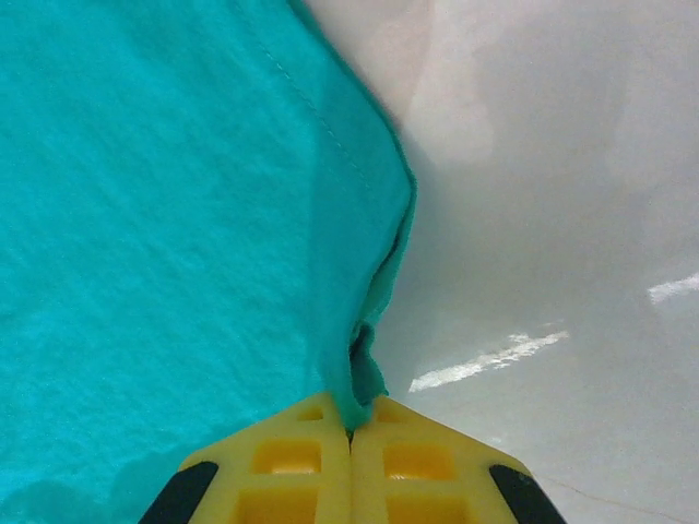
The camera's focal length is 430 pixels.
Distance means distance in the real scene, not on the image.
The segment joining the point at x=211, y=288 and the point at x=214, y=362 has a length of 1 inch.
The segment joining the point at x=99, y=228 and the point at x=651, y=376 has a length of 7 inches.
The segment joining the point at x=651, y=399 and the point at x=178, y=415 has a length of 6 inches.
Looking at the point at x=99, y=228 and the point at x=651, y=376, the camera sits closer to the point at x=651, y=376.
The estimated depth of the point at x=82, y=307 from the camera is 7 inches.
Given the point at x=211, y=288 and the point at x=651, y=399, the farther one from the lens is the point at x=211, y=288.
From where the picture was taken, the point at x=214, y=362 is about 6 inches away.
